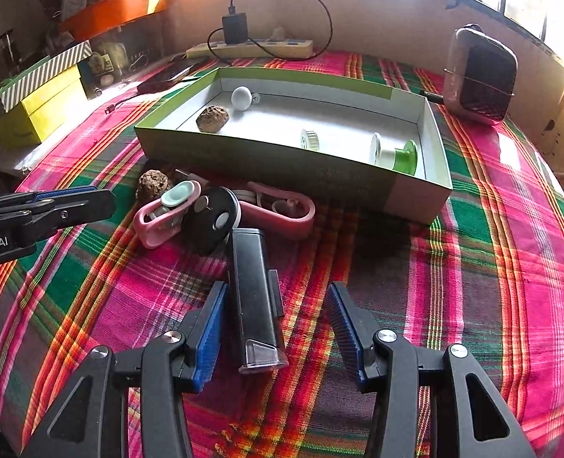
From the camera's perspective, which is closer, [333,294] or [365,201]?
[333,294]

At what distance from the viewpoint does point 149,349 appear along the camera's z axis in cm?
6.6

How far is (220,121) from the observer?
0.669 ft

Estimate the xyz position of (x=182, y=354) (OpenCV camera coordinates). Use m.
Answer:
(-0.032, 0.041, 0.071)

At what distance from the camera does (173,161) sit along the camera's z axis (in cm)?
19.2

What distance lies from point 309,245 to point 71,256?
0.175m

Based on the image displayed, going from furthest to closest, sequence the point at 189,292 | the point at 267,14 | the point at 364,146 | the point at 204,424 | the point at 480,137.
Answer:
the point at 267,14 → the point at 480,137 → the point at 364,146 → the point at 189,292 → the point at 204,424

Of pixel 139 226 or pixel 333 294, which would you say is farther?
pixel 139 226

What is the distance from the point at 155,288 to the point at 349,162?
133mm

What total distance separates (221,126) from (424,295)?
206 mm

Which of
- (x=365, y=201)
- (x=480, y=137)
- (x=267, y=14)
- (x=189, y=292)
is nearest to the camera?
(x=189, y=292)

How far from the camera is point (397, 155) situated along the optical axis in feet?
0.518

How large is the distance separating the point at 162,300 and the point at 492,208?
10.12 inches

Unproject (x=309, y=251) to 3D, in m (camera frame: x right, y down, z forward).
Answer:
(0.016, 0.013, 0.144)

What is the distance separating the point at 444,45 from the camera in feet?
1.131

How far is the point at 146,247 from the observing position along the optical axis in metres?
0.138

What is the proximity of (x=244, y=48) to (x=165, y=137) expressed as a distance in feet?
1.141

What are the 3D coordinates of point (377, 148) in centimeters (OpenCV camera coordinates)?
(6.3, -5.3, 15.3)

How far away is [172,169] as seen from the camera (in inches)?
7.51

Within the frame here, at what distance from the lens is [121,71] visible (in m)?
0.402

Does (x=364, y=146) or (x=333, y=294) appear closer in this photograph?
(x=333, y=294)

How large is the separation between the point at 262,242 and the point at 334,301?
44 millimetres

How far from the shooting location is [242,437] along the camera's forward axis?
0.084m
